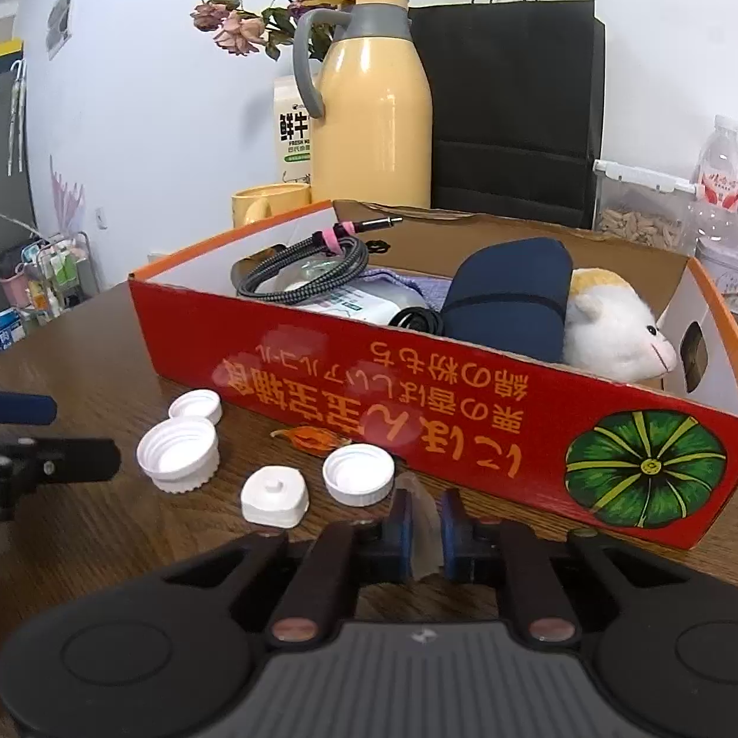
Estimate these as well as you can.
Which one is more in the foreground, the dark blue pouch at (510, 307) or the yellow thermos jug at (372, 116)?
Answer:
the dark blue pouch
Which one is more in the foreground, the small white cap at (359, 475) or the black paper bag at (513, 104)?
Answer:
the small white cap
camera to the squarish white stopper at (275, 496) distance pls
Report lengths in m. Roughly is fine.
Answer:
about 0.17 meters
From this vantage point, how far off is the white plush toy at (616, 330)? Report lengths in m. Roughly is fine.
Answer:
about 0.19 meters
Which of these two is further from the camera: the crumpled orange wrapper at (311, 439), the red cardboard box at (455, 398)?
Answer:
the crumpled orange wrapper
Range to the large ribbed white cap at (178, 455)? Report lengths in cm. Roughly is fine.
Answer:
about 17 centimeters
